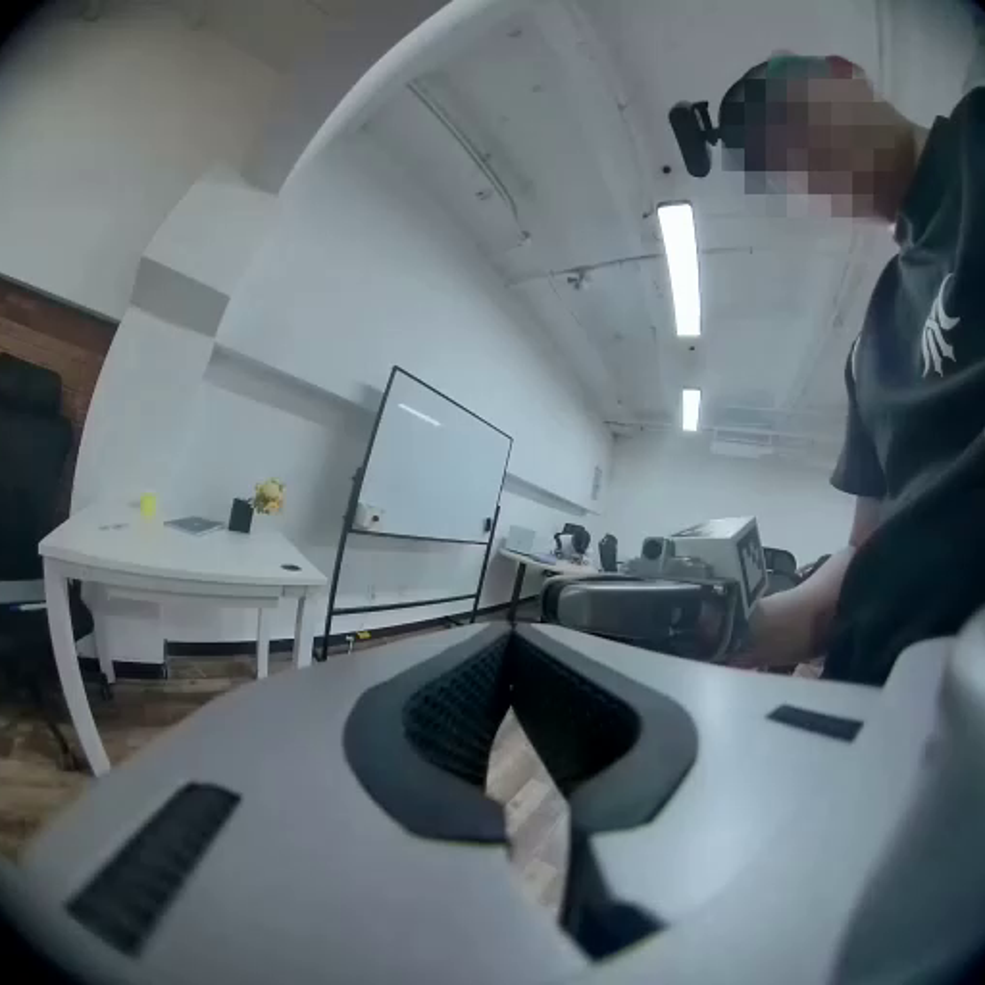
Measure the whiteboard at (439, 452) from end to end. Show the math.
Actual span ≈ 86.0 cm
Edge pixels: (417, 537), (452, 403)
Span in pixels = √((452 - 417)² + (537 - 403)²) = 138 px
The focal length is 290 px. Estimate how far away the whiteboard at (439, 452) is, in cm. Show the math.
Depth = focal length × actual span / span in pixels = 290 × 86.0 / 138 = 180.7 cm
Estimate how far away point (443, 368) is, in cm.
187.8
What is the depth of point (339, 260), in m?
1.166
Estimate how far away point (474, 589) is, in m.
2.654
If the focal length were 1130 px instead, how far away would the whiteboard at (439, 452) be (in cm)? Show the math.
Depth = focal length × actual span / span in pixels = 1130 × 86.0 / 138 = 704.2 cm
